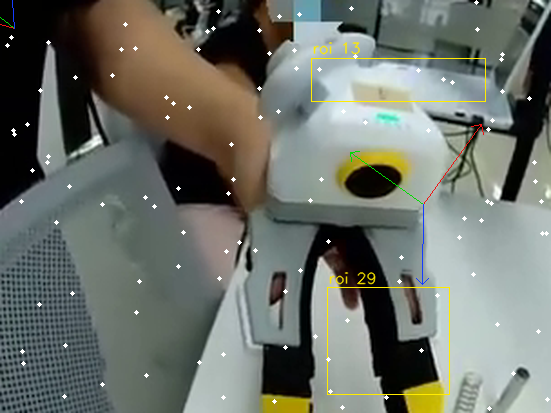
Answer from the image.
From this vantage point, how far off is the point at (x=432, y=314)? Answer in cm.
17 centimeters

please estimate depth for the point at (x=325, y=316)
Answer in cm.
34 centimeters

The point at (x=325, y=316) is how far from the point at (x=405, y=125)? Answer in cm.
25 centimeters

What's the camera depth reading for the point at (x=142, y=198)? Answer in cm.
31 centimeters

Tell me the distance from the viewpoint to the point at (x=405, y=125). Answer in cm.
13 centimeters

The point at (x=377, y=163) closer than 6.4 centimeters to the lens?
No

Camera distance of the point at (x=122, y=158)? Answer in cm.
29 centimeters

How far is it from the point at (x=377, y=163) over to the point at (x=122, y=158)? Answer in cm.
23 centimeters

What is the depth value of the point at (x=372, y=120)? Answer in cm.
13 centimeters

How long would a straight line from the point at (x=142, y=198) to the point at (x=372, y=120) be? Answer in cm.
23 centimeters

